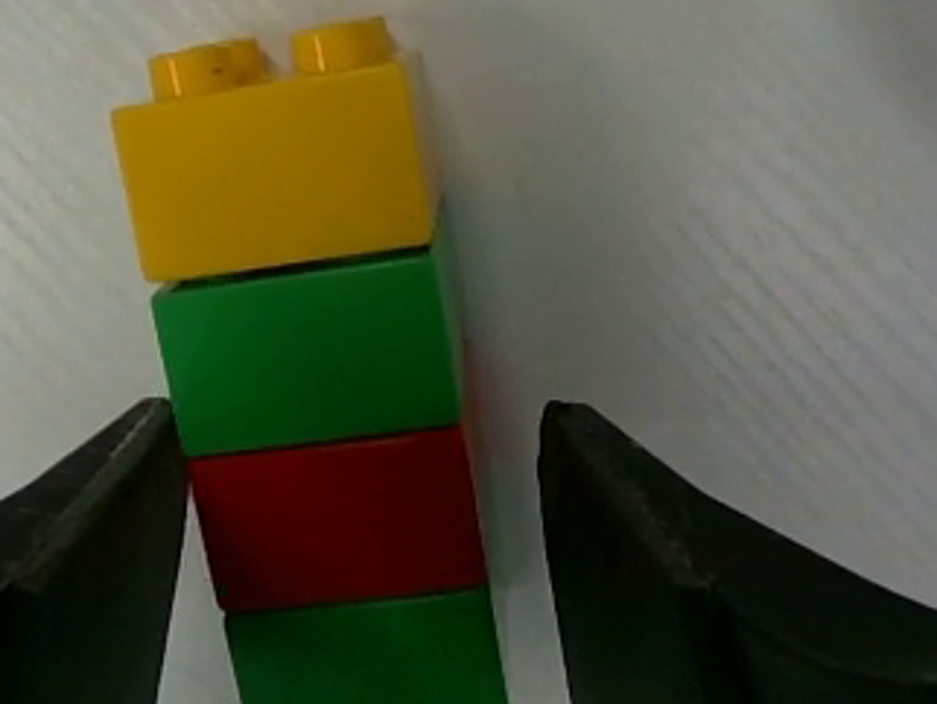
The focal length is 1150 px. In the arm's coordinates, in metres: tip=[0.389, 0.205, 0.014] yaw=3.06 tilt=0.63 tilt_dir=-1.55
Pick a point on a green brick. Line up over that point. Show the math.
Green brick: pixel (383, 670)
Spot straight below the gripper: (357, 424)
Offset right in the image ~ 0.005 m
Offset up in the image ~ -0.022 m
Image right, in the arm's axes = (cos(yaw), sin(yaw)) = (cos(3.06), sin(3.06)) = (-0.997, 0.082)
Image up, in the arm's axes = (-sin(yaw), cos(yaw)) = (-0.082, -0.997)
Move = offset right * image right + offset up * image up = 0.005 * (-0.997, 0.082) + (-0.022) * (-0.082, -0.997) = (-0.003, 0.022) m
New position = tip + move = (0.389, 0.205) + (-0.003, 0.022) = (0.386, 0.227) m
Distance to move = sqrt((-0.003)**2 + 0.022**2) = 0.022 m
Lined up already (within 0.02 m)? 0.022 >= 0.02, so no
